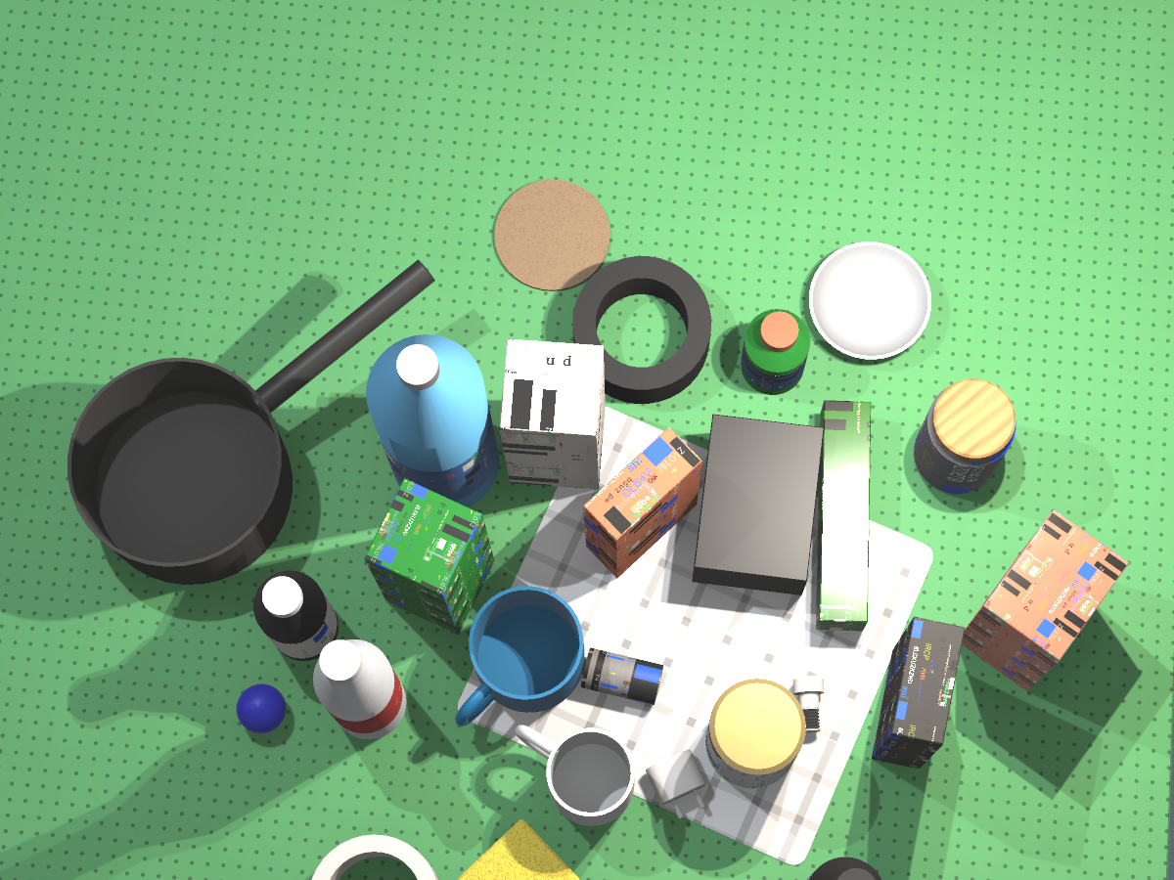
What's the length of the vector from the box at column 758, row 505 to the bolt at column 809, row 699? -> Just about 0.16 m.
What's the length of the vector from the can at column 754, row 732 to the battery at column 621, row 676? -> Just about 0.14 m.
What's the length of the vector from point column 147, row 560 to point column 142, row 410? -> Just about 0.17 m.
